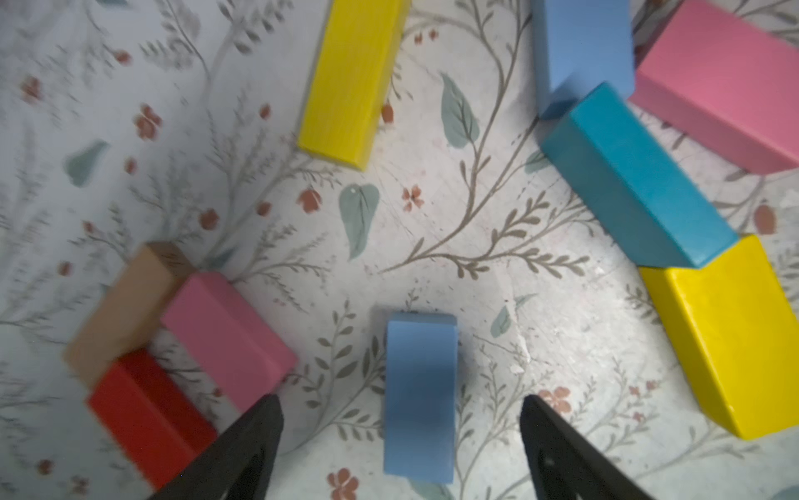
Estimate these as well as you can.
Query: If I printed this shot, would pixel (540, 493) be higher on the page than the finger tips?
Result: No.
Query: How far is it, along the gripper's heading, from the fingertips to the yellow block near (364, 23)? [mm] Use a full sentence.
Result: Along the tool axis, the yellow block near (364, 23) sits beyond the tool tip by 80mm.
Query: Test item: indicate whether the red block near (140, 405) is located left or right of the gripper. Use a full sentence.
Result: From the hand's current position, the red block near (140, 405) is to the left.
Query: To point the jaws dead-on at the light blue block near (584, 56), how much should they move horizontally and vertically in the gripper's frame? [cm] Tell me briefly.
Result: Shift 6.8cm to the right and 10.0cm up.
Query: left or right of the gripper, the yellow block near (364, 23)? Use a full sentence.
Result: Aligning the TCP with the yellow block near (364, 23) requires a shift to the left.
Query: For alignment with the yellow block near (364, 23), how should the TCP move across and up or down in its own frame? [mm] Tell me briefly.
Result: Shift 14mm to the left and 113mm up.
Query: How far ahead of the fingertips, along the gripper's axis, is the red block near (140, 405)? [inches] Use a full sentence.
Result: The approach depth from the fingertips to the red block near (140, 405) is about 1.1in.
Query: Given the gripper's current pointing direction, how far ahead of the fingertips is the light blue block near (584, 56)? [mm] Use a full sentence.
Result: Along the tool axis, the light blue block near (584, 56) sits beyond the tool tip by 59mm.
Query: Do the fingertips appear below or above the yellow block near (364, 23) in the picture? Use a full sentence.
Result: In the picture, the fingertips are below the yellow block near (364, 23).
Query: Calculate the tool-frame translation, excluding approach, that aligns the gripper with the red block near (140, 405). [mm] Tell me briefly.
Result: Go 126mm to the left and 37mm down.
